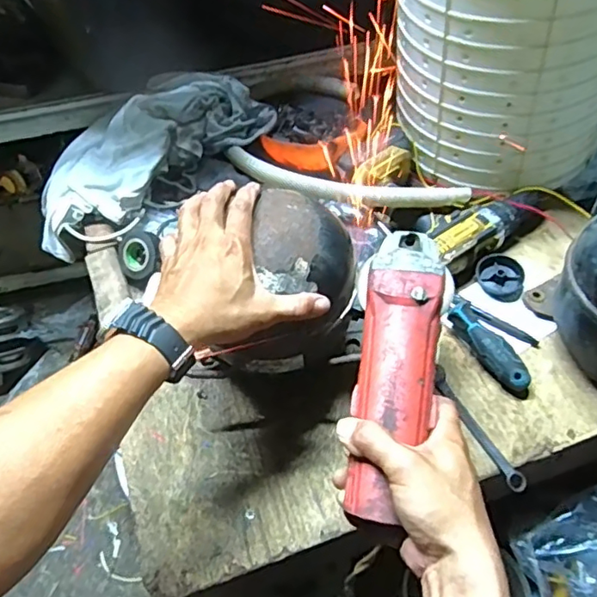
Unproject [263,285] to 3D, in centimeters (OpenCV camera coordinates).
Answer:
(-3.1, -1.2, 49.9)

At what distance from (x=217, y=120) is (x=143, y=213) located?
0.161m

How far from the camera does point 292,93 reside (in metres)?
0.883

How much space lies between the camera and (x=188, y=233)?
501mm

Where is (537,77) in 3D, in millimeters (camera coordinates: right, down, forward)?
(263, -244, 627)

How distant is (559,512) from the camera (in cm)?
65.7

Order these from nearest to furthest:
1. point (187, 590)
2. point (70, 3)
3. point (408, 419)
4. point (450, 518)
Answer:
point (450, 518) < point (408, 419) < point (187, 590) < point (70, 3)

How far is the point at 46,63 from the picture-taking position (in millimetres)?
875

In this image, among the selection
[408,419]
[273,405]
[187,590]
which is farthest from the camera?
[273,405]

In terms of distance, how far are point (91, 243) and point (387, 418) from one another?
19.80 inches

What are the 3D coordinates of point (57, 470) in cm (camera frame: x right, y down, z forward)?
(-15.0, 10.6, 35.5)

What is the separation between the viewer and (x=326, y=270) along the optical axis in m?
0.520

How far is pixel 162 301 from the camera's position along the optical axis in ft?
1.483

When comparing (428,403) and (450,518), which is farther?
(428,403)

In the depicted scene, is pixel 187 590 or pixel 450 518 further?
pixel 187 590

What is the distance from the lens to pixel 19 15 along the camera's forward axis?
872mm

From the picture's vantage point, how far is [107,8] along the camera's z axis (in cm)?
71.5

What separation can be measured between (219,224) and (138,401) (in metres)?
0.169

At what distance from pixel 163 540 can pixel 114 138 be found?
51.9cm

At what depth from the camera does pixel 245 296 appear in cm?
47.3

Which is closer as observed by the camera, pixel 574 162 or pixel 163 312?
pixel 163 312

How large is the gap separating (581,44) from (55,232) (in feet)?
2.246

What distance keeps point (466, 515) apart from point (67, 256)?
0.654 metres
